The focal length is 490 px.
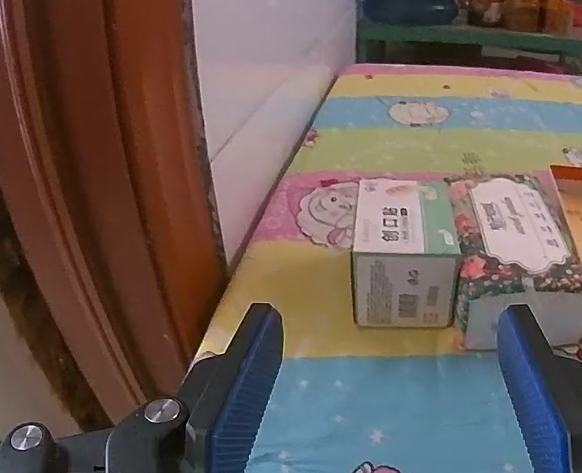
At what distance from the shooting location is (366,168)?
1.723ft

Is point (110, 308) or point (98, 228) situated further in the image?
point (110, 308)

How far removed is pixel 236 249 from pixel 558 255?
0.28 meters

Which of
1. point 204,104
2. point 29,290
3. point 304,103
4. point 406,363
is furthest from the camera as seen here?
point 304,103

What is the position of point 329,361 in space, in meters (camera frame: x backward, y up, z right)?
(-0.306, -0.080, 0.022)

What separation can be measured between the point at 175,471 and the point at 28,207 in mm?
314

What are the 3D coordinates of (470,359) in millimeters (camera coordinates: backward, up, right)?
(-293, -81, 112)

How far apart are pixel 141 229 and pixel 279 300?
11.2 cm

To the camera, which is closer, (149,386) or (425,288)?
(425,288)

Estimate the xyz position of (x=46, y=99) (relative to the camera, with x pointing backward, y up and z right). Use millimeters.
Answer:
(-271, 79, -157)

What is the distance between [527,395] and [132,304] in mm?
319

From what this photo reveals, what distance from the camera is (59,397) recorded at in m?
0.50

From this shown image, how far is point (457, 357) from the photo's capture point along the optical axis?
296mm

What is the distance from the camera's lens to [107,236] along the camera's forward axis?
32.4 cm

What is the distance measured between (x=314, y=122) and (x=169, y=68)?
14.65 inches

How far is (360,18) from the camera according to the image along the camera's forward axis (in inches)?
47.65

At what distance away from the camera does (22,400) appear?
1.770 ft

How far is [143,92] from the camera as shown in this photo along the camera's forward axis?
10.98 inches

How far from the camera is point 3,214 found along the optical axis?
1.195 feet

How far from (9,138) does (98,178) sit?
8.0cm

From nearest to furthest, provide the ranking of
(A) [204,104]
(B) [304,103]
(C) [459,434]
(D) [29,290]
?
(C) [459,434] < (A) [204,104] < (D) [29,290] < (B) [304,103]

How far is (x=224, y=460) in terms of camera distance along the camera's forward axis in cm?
8.2

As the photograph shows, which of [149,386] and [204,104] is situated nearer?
[204,104]
